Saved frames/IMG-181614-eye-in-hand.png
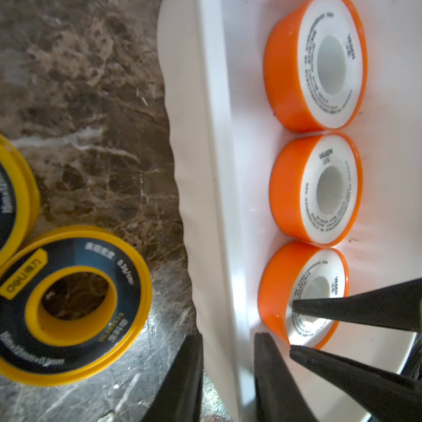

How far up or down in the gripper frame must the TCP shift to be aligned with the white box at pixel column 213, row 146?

up by 74mm

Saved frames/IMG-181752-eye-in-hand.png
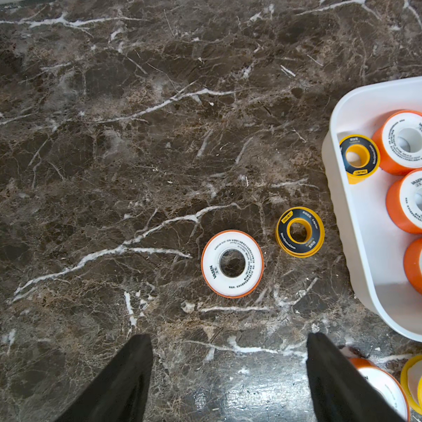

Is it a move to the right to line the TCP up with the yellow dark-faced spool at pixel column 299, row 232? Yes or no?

yes

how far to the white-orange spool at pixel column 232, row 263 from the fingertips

roughly 198mm

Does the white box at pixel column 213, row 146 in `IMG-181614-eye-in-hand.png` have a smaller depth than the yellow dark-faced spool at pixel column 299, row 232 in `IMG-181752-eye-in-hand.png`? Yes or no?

yes

